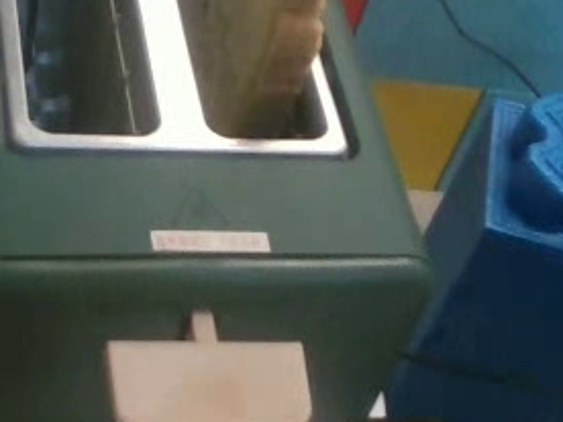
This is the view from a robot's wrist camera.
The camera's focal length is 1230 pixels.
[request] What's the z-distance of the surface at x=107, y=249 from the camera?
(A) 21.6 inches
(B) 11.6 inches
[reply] B
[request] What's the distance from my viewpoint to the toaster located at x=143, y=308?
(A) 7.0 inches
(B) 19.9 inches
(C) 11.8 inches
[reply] C
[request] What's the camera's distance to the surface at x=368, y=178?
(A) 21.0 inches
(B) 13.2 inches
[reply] B
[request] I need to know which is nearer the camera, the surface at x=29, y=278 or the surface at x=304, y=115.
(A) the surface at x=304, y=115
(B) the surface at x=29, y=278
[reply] B
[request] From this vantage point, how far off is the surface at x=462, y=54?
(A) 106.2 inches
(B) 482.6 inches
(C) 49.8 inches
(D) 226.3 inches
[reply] C
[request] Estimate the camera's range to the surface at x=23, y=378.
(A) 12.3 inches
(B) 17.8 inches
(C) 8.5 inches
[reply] A
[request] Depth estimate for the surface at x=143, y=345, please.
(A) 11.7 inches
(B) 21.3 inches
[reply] A
